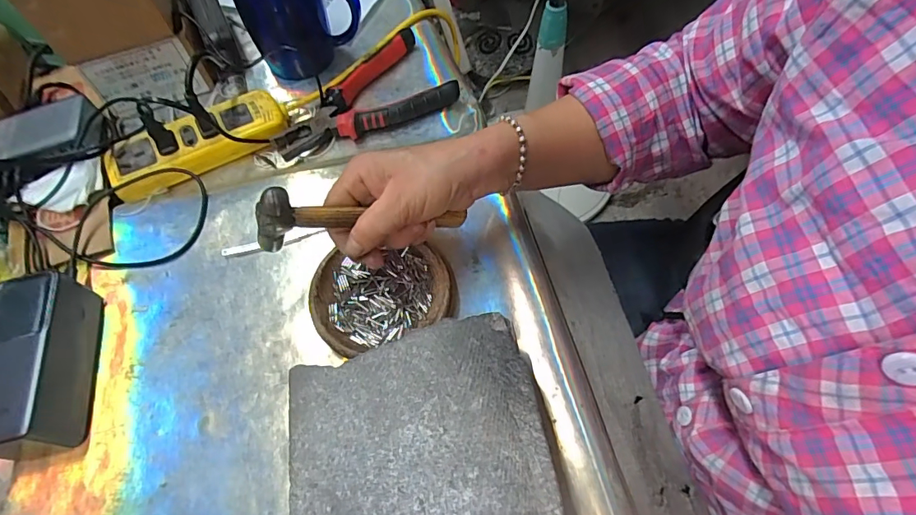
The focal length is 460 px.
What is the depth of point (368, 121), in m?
0.49
